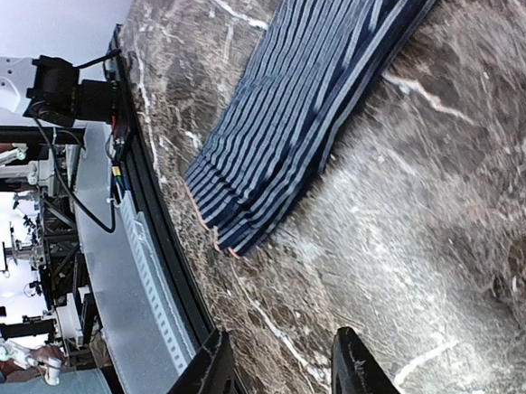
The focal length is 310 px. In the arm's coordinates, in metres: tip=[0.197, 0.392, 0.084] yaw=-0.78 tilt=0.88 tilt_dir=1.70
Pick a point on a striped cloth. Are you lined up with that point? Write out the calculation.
Striped cloth: pixel (334, 33)
Going straight down, the gripper lands at: (378, 306)
Gap right in the picture ≈ -0.010 m
Gap up in the picture ≈ 0.141 m
Picture right, in the arm's axes = (cos(yaw), sin(yaw)) = (cos(-0.78), sin(-0.78)) = (0.711, -0.703)
Picture up, in the arm's axes = (-sin(yaw), cos(yaw)) = (0.703, 0.711)
Move = gap right · picture right + gap up · picture up = -0.010 · (0.711, -0.703) + 0.141 · (0.703, 0.711) = (0.092, 0.107) m
New position = tip + move = (0.197, 0.392) + (0.092, 0.107) = (0.289, 0.499) m
Length of the move = √(0.092² + 0.107²) = 0.141 m
Lined up (within 0.02 m)? 0.141 ≥ 0.02, so no
